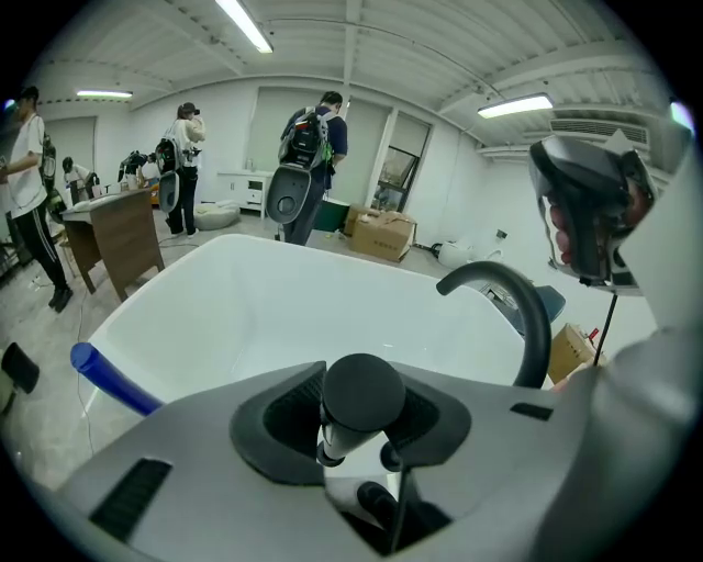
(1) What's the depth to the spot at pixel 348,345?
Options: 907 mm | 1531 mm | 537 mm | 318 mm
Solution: 907 mm
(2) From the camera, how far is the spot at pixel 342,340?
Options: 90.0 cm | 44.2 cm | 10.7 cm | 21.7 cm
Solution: 90.0 cm
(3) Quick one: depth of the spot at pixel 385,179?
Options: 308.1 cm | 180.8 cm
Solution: 308.1 cm
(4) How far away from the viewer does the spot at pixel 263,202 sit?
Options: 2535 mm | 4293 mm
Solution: 2535 mm
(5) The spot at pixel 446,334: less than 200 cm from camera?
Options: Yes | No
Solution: Yes
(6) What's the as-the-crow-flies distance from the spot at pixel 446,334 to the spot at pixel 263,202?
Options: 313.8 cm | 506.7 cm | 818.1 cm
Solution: 313.8 cm
